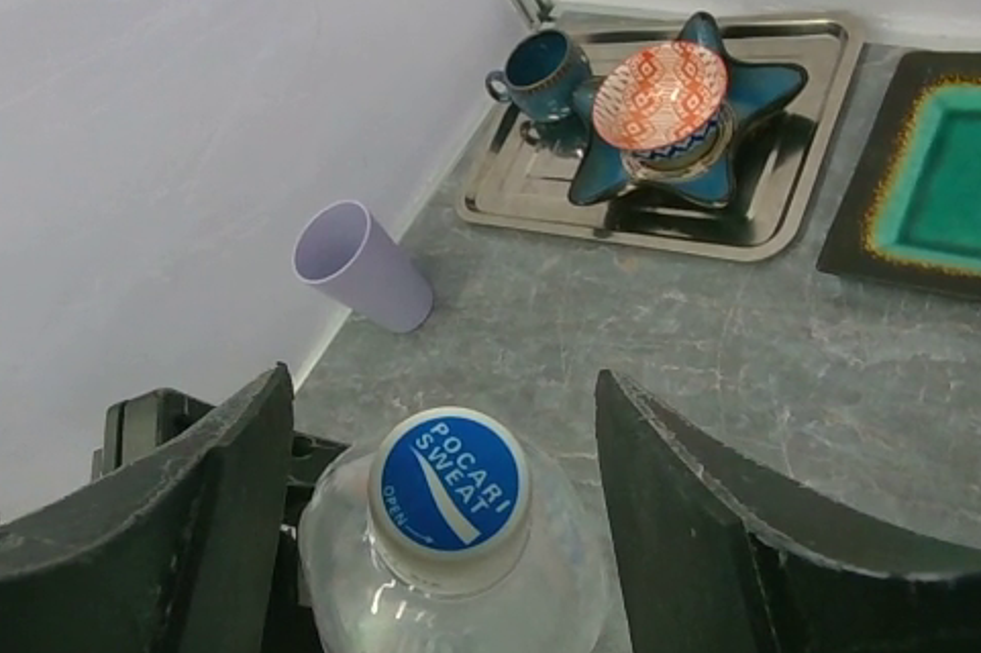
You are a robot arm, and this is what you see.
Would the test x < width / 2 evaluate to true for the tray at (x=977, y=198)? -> no
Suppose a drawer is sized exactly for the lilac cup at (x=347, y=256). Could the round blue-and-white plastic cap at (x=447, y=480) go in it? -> yes
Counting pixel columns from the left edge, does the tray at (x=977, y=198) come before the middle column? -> no
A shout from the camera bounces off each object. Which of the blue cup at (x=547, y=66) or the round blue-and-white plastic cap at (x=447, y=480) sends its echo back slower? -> the blue cup
